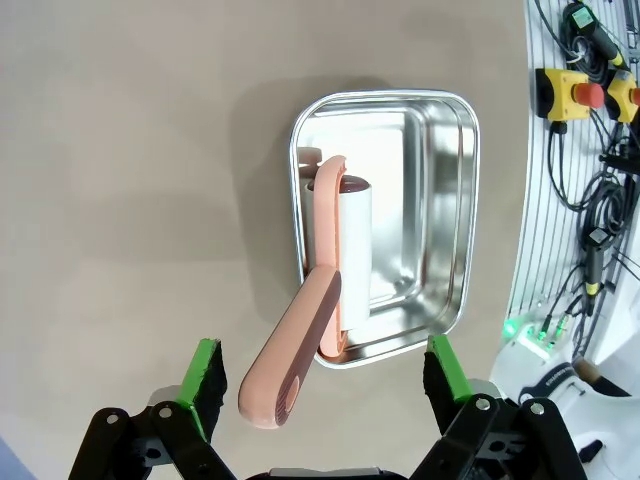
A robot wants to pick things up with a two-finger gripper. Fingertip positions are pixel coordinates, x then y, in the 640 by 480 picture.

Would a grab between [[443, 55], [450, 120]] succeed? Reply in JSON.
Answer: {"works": false, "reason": "finger_hits_object"}

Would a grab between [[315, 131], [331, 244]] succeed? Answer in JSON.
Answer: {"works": false, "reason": "too_narrow"}

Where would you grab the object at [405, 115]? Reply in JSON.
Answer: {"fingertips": [[264, 191], [377, 189]]}

